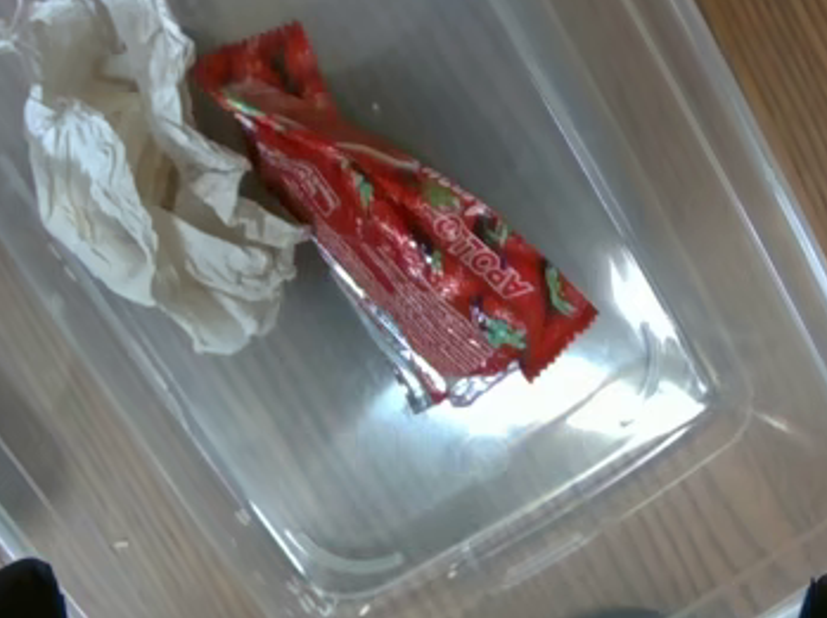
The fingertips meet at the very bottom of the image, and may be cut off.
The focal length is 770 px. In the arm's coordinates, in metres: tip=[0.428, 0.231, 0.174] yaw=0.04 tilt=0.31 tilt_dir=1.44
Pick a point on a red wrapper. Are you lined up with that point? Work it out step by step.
Red wrapper: pixel (475, 309)
Where the gripper would land: (405, 366)
Error right in the picture ~ 0.020 m
Error up in the picture ~ 0.021 m
Picture right, in the arm's axes = (cos(yaw), sin(yaw)) = (cos(0.04), sin(0.04)) = (0.999, 0.040)
Picture up, in the arm's axes = (-sin(yaw), cos(yaw)) = (-0.040, 0.999)
Move = error right * picture right + error up * picture up = 0.020 * (0.999, 0.040) + 0.021 * (-0.040, 0.999) = (0.019, 0.022) m
New position = tip + move = (0.428, 0.231) + (0.019, 0.022) = (0.447, 0.253) m
Length of the move = sqrt(0.019**2 + 0.022**2) = 0.029 m
Lined up (within 0.02 m)? 0.029 >= 0.02, so no
